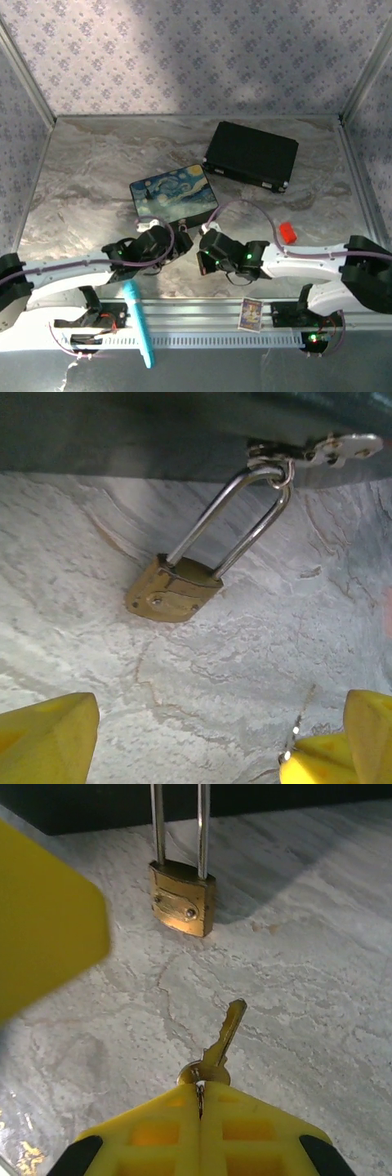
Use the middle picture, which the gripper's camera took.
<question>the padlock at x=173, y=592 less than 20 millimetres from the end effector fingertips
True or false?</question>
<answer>false</answer>
